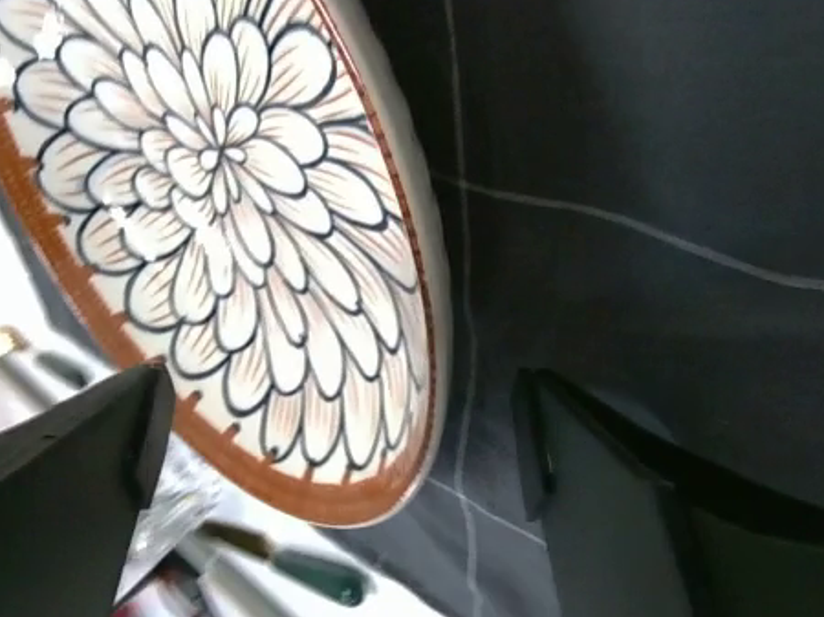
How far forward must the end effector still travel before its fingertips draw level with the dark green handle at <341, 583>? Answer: 2.3 centimetres
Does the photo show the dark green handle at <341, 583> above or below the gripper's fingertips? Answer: Below
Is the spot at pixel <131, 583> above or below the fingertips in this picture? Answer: Below
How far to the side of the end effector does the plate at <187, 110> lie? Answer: Left 4.5 centimetres
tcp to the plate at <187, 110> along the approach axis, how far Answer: 8.5 centimetres
